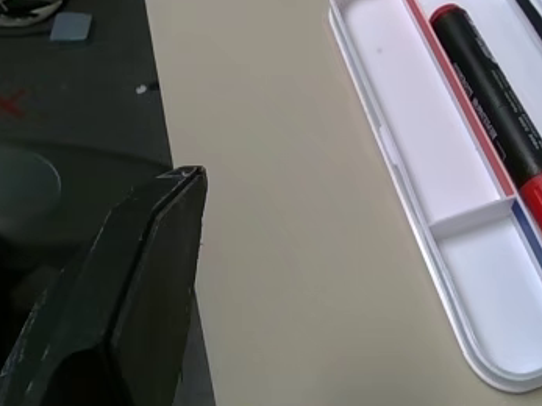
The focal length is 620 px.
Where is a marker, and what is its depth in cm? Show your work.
Pixel: (525, 156)
Edges: (492, 141), (529, 121)
Size in pixels = √((529 − 492)² + (141 − 121)²) = 42 px
Physical size ≈ 1.6 cm
Distance from the camera = focal length × physical size / size in pixels = 620 × 1.6 / 42 = 23.6 cm
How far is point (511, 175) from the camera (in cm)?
23.9
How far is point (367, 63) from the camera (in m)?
0.280
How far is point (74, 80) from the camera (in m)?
1.212
